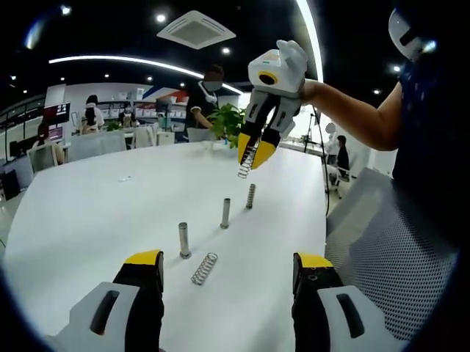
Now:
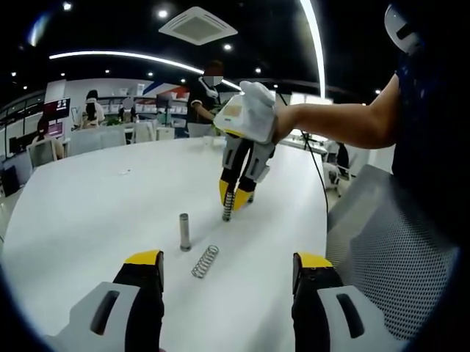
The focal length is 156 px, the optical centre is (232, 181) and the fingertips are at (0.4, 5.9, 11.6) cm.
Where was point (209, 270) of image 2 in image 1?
[209, 277]
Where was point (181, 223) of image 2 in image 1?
[180, 231]
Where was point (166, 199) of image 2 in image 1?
[165, 207]
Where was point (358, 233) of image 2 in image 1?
[357, 236]
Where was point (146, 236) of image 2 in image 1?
[146, 244]
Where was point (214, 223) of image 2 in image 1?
[213, 230]
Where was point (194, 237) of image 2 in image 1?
[194, 245]
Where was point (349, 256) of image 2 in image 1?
[348, 259]
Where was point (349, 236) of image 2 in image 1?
[348, 239]
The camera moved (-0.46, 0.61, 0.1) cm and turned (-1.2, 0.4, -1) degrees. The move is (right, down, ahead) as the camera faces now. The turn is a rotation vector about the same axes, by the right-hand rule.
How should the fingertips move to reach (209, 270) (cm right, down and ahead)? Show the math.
Same point in image 1: (209, 277)
Lens distortion: too large to triangulate
Depth by eye ≈ 17.3 cm
Right of the camera ≈ -2.8 cm
Down from the camera ≈ 11.2 cm
From the fingertips = (right, down, depth) − fingertips = (-2.8, 11.2, 17.3) − (0.4, 5.9, 11.6) = (-3.2, 5.3, 5.7) cm
Would the fingertips close on that exact spot? no
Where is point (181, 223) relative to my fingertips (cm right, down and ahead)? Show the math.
Same point in image 1: (180, 231)
Lens distortion: small
Corrected for the turn = (180, 231) rotated by (1.2, -0.4, 1) degrees = (178, 227)
Shift in y = 227 − 223 = 4 px, too small to triangulate
Depth by eye ≈ 17.9 cm
Right of the camera ≈ -6.2 cm
Down from the camera ≈ 5.1 cm
From the fingertips = (right, down, depth) − fingertips = (-6.2, 5.1, 17.9) − (0.4, 5.9, 11.6) = (-6.6, -0.8, 6.3) cm
Would the fingertips close on that exact spot? no
